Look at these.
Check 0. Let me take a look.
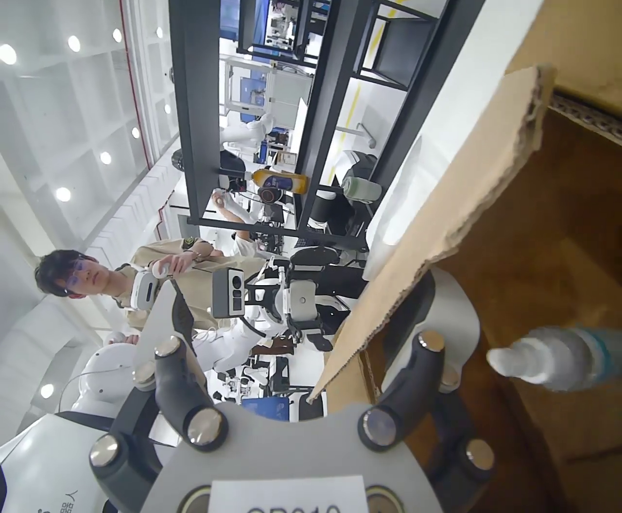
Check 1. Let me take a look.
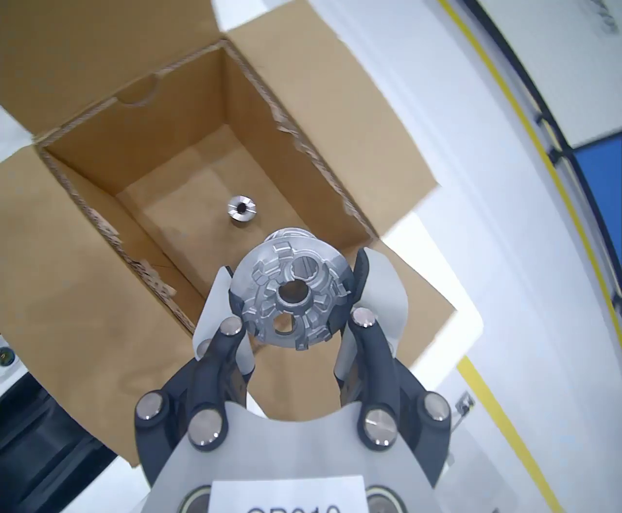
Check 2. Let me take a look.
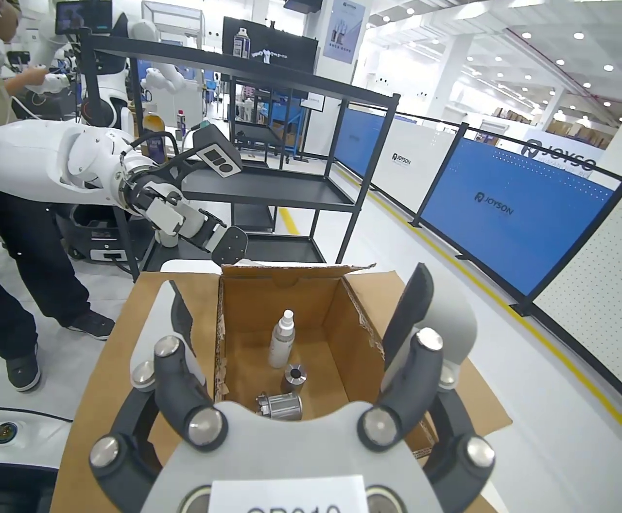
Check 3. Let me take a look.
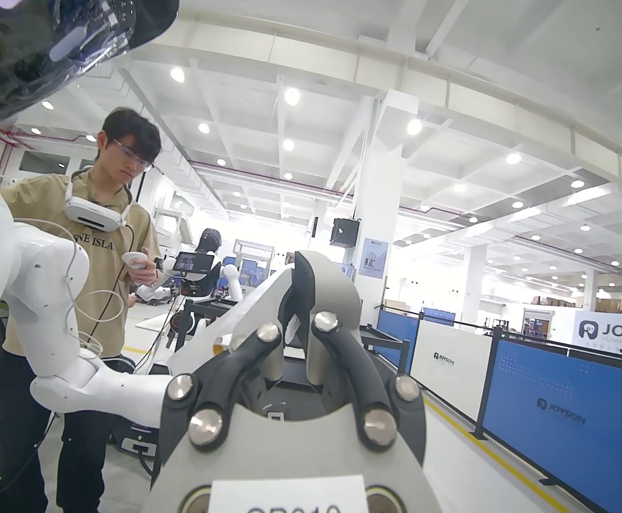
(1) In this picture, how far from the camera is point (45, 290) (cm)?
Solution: around 34.2 cm
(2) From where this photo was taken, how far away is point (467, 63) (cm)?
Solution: around 354.2 cm
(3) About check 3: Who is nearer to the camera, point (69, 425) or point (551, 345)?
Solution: point (69, 425)
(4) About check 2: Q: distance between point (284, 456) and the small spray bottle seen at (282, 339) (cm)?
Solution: around 34.4 cm
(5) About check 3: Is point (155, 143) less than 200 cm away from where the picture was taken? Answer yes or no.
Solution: yes
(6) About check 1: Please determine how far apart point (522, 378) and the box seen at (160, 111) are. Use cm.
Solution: around 218.5 cm
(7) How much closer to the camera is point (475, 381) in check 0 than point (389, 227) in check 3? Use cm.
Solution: 362.6 cm
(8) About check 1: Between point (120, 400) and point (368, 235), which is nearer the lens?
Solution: point (120, 400)
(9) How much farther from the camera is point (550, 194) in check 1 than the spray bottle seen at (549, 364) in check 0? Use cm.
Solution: 145.4 cm
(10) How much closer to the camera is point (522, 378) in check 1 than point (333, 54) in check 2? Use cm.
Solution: 127.7 cm
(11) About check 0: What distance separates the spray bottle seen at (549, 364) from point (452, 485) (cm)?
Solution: around 10.8 cm
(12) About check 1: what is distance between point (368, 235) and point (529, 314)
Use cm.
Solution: around 187.0 cm
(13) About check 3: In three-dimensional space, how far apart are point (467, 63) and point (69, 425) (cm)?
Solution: around 599.9 cm
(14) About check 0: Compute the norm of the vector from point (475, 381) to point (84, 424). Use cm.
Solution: around 56.3 cm
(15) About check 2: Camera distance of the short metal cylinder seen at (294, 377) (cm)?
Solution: around 40.2 cm
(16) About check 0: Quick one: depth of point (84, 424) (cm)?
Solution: around 36.0 cm
